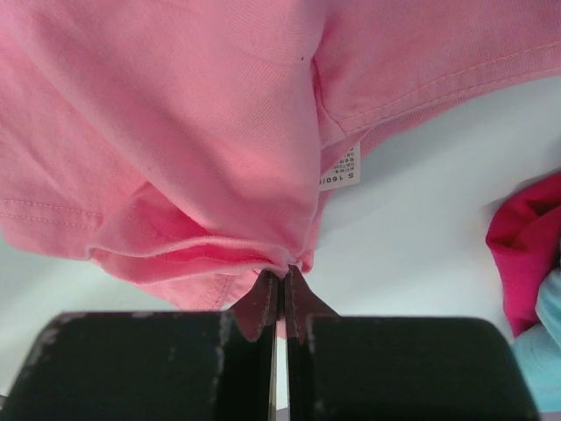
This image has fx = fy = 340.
camera depth of the surface at 171,146: 0.122 meters
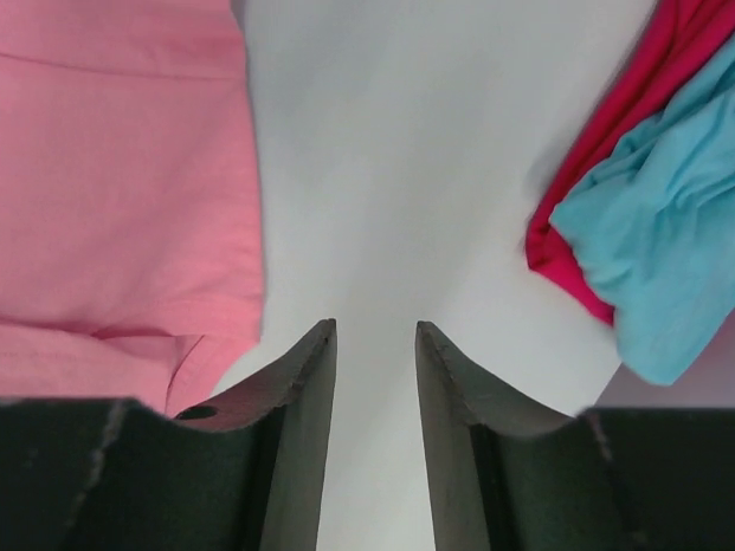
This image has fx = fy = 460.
camera depth of the surface at 536,49: 0.253 meters
